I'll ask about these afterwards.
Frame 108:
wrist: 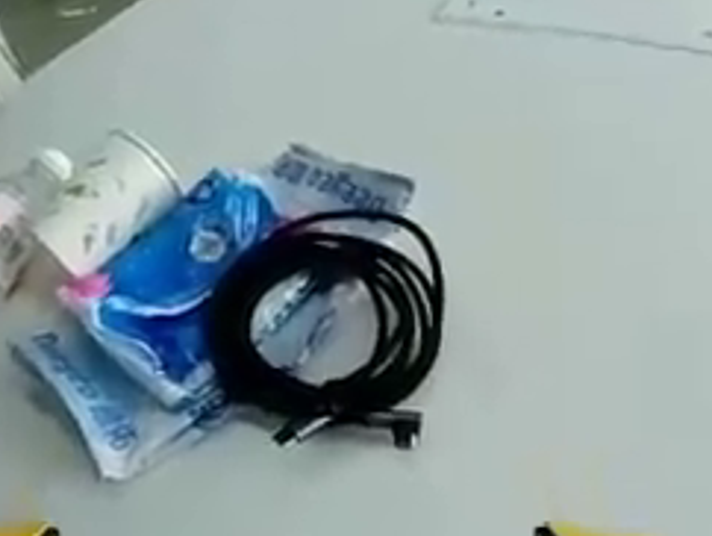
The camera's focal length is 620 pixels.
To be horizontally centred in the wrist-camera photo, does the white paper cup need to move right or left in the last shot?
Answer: right
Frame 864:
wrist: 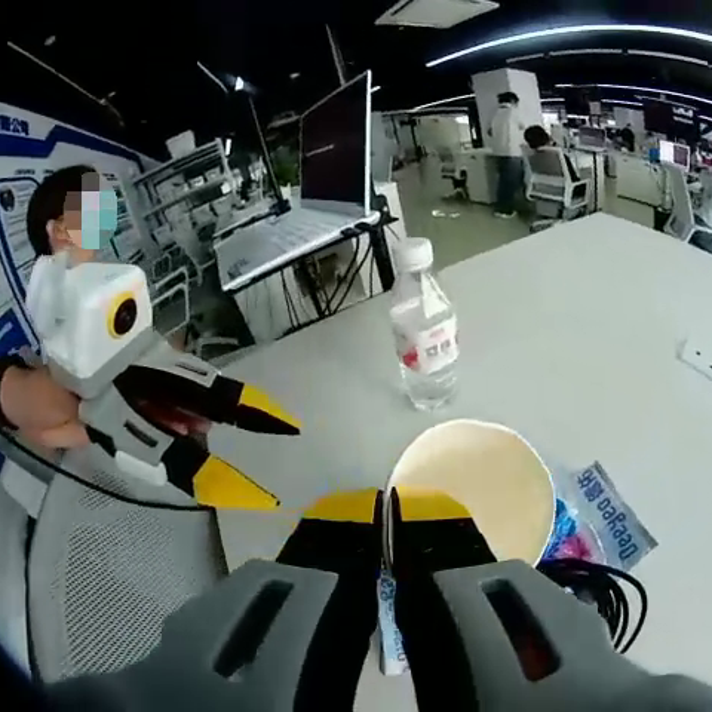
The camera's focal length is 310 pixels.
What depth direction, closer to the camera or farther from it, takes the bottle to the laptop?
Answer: farther
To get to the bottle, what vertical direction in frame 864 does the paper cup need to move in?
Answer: up
